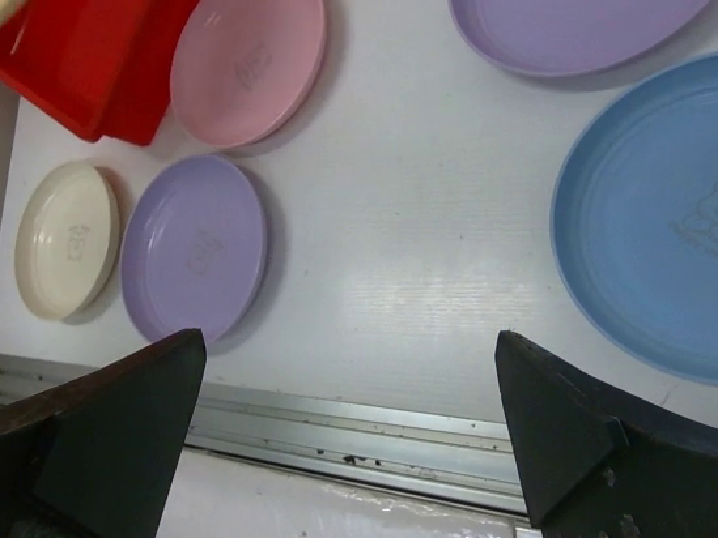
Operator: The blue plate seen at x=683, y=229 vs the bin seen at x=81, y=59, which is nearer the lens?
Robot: The blue plate.
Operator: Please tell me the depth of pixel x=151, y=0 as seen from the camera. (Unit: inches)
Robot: I'd estimate 20.1 in.
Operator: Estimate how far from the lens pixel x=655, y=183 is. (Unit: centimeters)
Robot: Close to 32.8 cm.
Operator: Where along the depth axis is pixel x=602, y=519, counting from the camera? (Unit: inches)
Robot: Its depth is about 3.2 in.
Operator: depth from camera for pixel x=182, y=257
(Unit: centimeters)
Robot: The depth is 54.4 cm.
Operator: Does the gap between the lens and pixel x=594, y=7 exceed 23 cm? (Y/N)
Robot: Y
